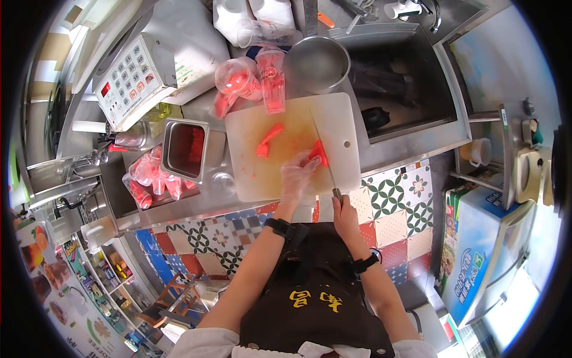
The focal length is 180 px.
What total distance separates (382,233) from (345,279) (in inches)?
48.44

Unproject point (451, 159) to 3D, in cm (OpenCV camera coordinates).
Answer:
(147.5, -11.7, 115.9)

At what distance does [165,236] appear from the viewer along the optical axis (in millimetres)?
1916

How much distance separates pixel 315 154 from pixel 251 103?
27.4cm

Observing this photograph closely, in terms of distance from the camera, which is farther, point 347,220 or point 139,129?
point 139,129

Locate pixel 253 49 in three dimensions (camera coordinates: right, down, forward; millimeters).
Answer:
(-113, -396, 488)

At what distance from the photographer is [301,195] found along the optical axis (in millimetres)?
442

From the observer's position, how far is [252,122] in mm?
530

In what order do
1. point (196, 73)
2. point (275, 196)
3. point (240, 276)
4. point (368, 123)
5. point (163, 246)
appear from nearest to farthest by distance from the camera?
point (240, 276), point (196, 73), point (275, 196), point (368, 123), point (163, 246)

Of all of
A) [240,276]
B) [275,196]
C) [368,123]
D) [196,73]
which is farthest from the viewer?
[368,123]

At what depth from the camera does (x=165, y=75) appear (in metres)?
0.228

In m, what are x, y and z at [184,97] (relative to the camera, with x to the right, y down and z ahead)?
(-0.347, -0.249, 0.505)

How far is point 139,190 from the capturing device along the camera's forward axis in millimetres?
670

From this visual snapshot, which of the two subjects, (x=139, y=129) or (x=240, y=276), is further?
(x=139, y=129)

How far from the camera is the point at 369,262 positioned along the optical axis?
374 mm

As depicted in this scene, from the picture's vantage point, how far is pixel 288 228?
408mm

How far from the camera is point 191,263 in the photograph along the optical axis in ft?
6.224

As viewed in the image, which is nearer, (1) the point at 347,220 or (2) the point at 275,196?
(1) the point at 347,220

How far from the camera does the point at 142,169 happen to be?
0.488m

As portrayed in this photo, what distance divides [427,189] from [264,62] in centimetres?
161.5

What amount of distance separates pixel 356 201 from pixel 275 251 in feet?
3.716

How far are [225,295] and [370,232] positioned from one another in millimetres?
1448

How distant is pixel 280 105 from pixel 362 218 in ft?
4.142
